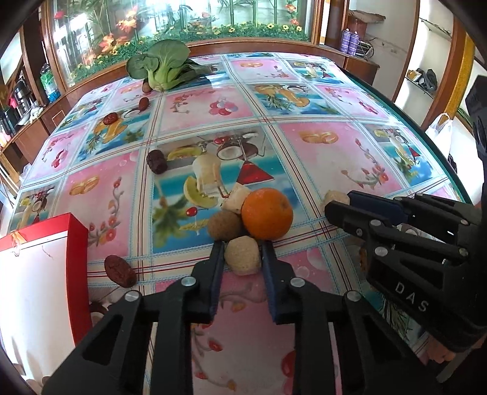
After turning this image a quarter turn counterclockwise, is the orange at (266, 209) above or below the brown round fruit at (112, 117)? above
In a horizontally flipped copy of this image, which side of the orange at (266, 209) would the brown round fruit at (112, 117) be on, left or right? right
In a depth map coloured red for near and blue for far, would the orange at (266, 209) be redder than the brown round fruit at (112, 117)? yes
